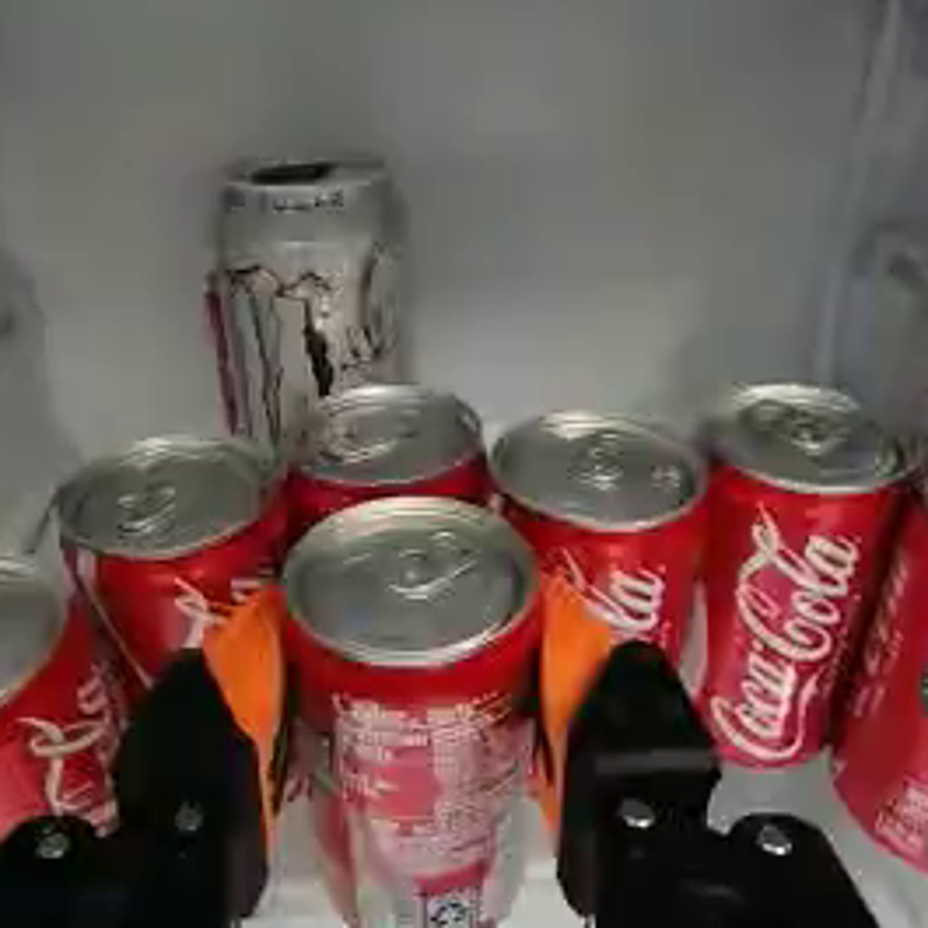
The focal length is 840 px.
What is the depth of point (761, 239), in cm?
38.4
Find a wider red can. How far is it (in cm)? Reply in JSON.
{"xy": [173, 527], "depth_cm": 19.3}
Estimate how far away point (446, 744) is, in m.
0.16
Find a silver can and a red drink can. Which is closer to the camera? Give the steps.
Silver can: at (306, 281), depth ≈ 26.2 cm
Red drink can: at (810, 471), depth ≈ 20.5 cm
Comparison: 20.5 < 26.2
Answer: red drink can
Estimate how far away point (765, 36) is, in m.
0.34
